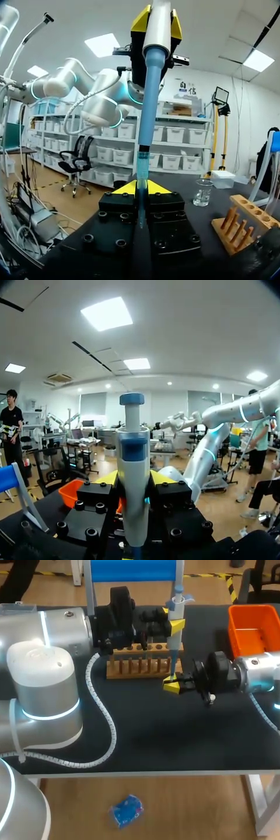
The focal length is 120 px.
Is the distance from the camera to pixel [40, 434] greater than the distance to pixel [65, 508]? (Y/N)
Y.
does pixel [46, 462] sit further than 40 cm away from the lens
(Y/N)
Y.
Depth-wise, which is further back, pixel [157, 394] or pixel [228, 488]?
Pixel [157, 394].
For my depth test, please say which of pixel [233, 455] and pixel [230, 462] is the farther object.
Pixel [233, 455].
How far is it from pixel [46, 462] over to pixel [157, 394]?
472 cm.
